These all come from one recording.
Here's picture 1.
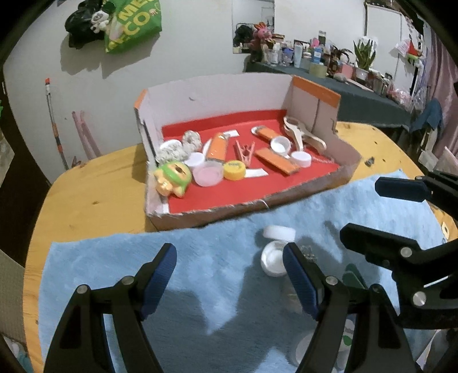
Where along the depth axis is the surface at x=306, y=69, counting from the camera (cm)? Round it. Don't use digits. seventy-five centimetres
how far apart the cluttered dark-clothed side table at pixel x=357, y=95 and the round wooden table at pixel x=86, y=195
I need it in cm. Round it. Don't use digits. ninety-five centimetres
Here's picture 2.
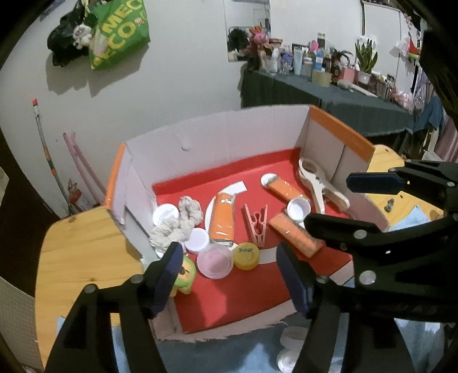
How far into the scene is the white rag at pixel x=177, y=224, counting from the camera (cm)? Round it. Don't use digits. nineteen centimetres
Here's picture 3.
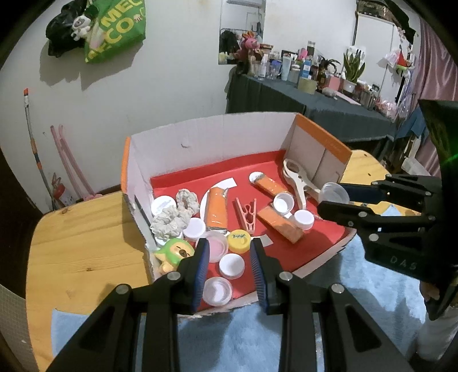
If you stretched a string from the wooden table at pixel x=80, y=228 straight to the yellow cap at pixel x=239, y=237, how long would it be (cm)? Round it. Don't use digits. twenty-six centimetres
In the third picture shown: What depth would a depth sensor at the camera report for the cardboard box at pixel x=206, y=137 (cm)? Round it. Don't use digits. twenty-four centimetres
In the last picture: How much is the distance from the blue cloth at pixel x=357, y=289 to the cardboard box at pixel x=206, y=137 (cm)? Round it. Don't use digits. thirty centimetres
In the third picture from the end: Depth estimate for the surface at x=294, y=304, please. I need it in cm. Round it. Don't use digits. twelve centimetres
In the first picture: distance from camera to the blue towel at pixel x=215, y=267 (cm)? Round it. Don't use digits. fifteen centimetres
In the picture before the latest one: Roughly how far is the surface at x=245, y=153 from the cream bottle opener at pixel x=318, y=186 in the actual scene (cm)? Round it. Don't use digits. eleven centimetres
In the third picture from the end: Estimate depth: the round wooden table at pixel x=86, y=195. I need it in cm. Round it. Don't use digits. twenty-two centimetres
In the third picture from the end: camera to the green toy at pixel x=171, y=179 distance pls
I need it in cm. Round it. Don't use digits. eighteen centimetres
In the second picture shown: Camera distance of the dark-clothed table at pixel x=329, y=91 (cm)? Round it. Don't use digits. fifty-three centimetres
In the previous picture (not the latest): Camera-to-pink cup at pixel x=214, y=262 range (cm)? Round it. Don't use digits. eighteen centimetres
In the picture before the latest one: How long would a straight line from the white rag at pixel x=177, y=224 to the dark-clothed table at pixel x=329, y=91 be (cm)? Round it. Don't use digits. seventy-four centimetres
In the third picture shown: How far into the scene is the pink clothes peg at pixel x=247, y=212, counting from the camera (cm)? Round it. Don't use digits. twenty-three centimetres
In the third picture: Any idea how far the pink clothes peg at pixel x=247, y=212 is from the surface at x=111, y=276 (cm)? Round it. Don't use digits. twenty centimetres
